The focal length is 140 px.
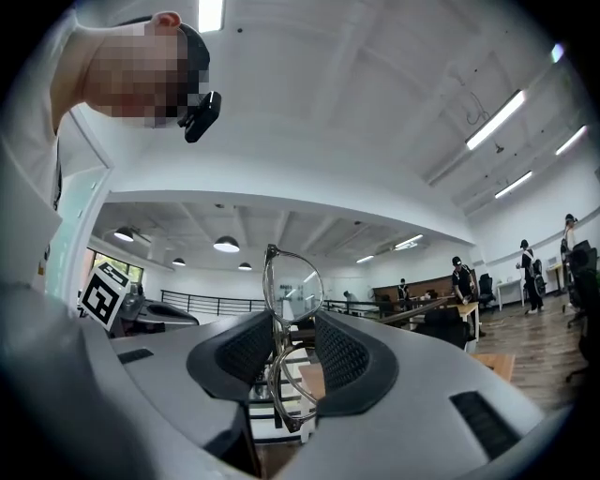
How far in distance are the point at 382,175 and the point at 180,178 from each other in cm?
272.4

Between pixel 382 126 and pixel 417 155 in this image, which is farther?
pixel 417 155

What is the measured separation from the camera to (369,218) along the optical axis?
1.66m

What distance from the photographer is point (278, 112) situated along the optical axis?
1.73m

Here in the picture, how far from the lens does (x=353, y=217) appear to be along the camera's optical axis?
164.1 cm

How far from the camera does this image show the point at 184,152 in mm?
1228

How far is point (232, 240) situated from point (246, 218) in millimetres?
1897

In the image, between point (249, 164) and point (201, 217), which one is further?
point (201, 217)

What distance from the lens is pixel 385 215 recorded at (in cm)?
163.3

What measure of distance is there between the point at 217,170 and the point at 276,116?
1358mm

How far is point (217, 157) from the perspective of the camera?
1303 mm

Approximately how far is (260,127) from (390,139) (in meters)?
2.25

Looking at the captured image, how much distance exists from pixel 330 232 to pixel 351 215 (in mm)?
3629

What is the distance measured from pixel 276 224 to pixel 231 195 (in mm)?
3573

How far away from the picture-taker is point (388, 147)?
216.8cm

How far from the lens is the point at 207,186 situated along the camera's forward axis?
1.16 meters

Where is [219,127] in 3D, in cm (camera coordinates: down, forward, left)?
(-149.1, 144.9, 105.9)

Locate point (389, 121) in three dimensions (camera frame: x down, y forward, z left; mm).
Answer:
(-1952, 1710, -1497)

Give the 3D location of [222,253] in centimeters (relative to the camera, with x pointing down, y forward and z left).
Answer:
(65.6, 579.8, 338.7)

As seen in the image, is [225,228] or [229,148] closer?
[229,148]

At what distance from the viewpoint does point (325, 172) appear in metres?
1.62

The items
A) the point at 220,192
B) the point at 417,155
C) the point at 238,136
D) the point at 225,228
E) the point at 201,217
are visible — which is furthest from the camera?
the point at 225,228

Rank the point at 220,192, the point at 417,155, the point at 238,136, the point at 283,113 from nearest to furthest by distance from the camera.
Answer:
the point at 220,192
the point at 238,136
the point at 283,113
the point at 417,155
